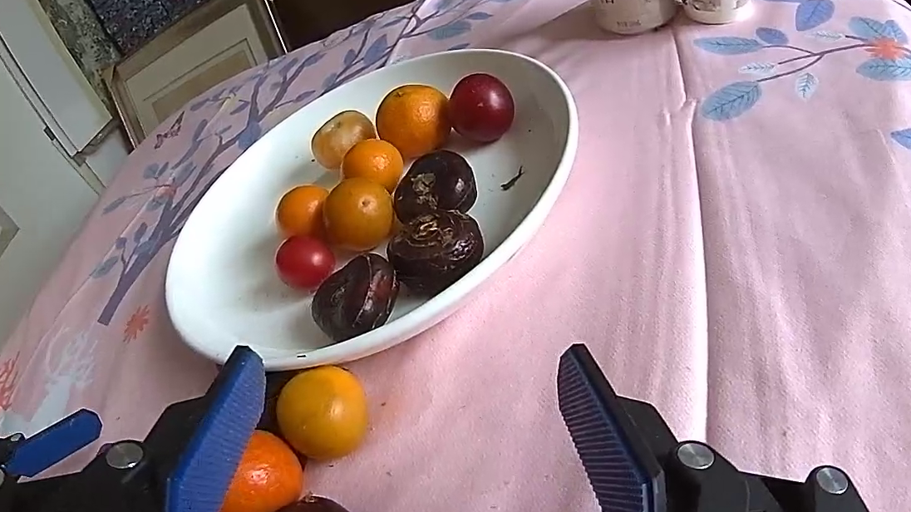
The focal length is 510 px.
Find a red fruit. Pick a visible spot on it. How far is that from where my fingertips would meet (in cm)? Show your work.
Where the fingertips would meet: pixel (417, 363), depth ≈ 12.9 cm
Red fruit: pixel (481, 110), depth ≈ 27.6 cm
Forward = object depth − fingertip depth = 27.6 − 12.9 = 14.7 cm
Right of the fingertips ≈ 3.6 cm
Down from the fingertips ≈ -9.8 cm
Total distance = √(forward² + right² + down²) = √(14.7² + 3.6² + (-9.8)²) = 18.0 cm
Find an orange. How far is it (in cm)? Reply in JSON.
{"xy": [268, 478], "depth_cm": 16.4}
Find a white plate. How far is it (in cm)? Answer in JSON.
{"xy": [227, 298], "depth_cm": 28.3}
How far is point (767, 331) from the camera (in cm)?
14.5
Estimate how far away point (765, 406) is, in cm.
12.8
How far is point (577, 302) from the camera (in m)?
0.199
